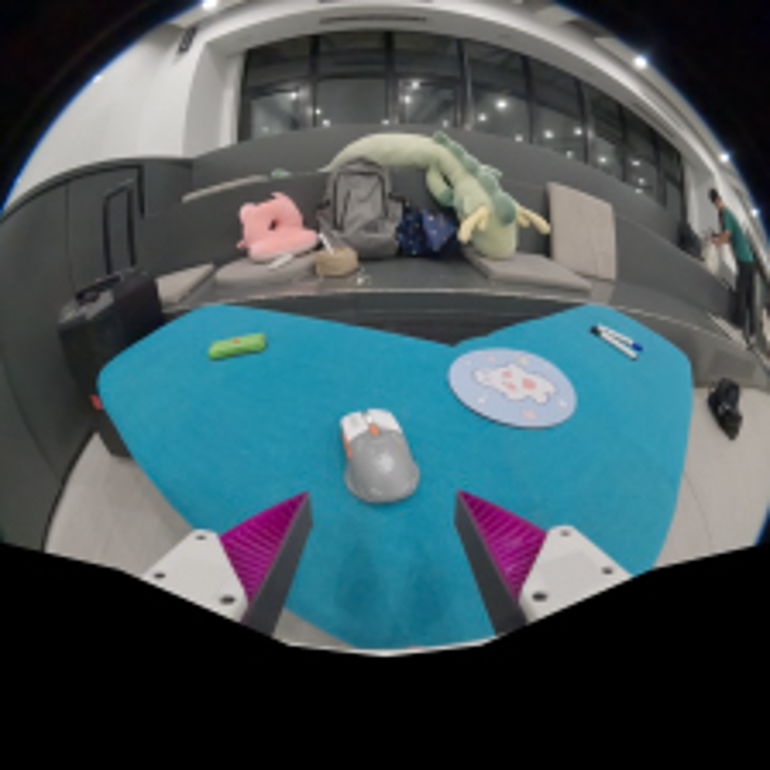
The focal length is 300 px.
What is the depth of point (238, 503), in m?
0.260
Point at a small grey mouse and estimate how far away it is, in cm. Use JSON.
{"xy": [379, 462], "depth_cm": 26.9}
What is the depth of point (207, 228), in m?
1.120
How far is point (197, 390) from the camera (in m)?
0.416
